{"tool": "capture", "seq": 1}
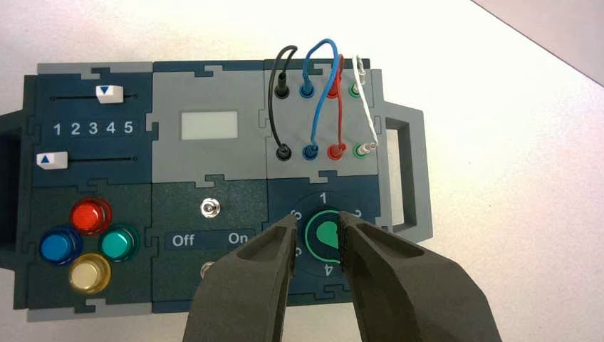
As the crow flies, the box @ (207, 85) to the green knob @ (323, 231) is 0.162 meters.
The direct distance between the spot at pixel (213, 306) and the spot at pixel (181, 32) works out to 0.370 meters.
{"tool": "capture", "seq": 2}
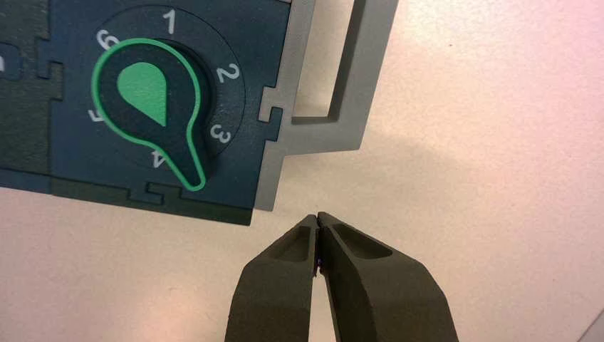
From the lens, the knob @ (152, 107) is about 0.129 meters away.
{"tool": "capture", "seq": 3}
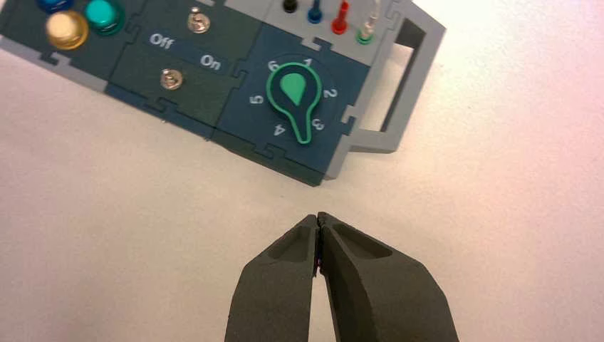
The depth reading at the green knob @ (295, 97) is 0.229 meters.
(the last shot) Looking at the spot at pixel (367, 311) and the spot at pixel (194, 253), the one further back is the spot at pixel (194, 253).
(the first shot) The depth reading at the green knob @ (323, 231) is 0.241 meters.
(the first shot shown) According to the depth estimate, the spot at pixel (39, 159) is 0.241 meters from the camera.
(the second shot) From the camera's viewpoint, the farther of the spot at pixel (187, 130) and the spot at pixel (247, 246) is the spot at pixel (247, 246).
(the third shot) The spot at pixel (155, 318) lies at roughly 0.323 meters from the camera.
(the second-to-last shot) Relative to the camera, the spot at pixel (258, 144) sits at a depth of 0.145 meters.
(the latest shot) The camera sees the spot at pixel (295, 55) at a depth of 0.249 meters.
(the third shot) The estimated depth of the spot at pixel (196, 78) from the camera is 0.249 meters.
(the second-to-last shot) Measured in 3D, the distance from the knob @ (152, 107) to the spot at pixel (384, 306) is 0.117 meters.
